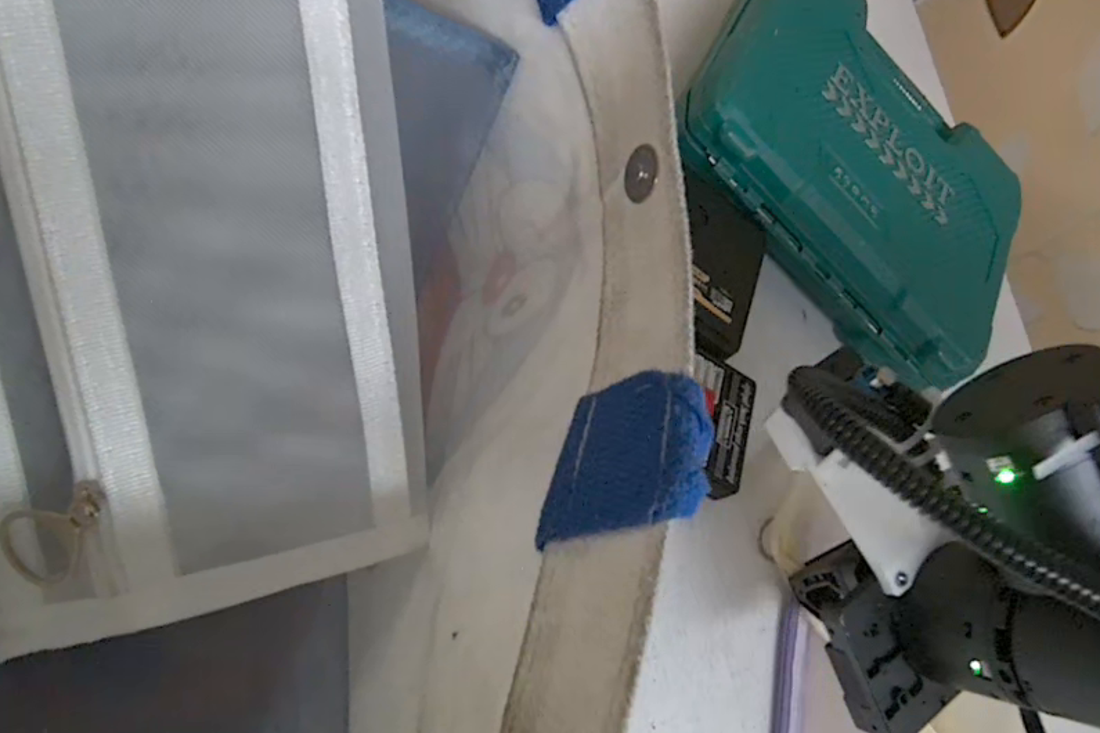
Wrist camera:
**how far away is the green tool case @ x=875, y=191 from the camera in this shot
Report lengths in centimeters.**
56.0 centimeters

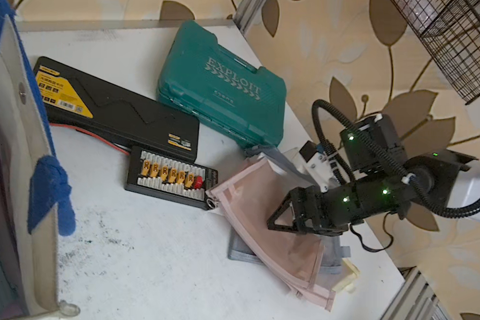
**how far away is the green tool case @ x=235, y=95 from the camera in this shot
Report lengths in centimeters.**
60.1 centimeters

